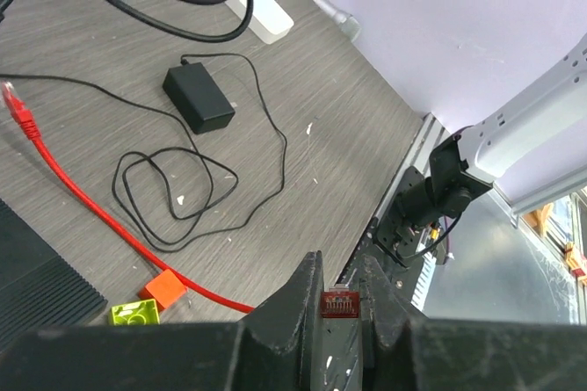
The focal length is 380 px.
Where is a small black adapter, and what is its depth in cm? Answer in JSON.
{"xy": [190, 87], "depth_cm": 41.1}
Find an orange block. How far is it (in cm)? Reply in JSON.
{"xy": [164, 289], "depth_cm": 31.6}
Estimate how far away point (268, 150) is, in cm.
48.5
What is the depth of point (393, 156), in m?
0.66
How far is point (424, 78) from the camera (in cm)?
77.5
